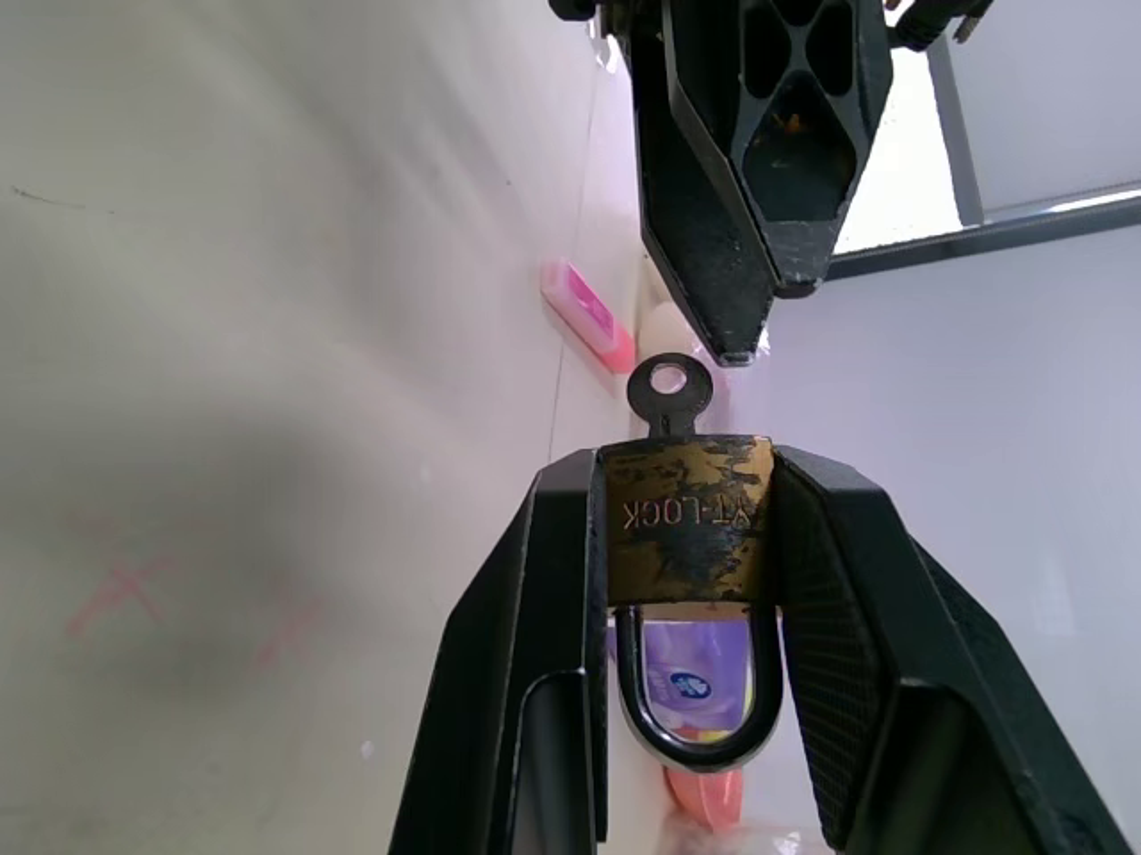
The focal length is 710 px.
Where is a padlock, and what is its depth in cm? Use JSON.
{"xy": [690, 521], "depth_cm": 8.9}
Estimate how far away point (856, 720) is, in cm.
6.2
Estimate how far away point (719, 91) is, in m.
0.089
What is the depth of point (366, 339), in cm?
20.5
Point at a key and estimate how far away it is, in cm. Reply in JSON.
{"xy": [673, 398], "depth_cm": 10.4}
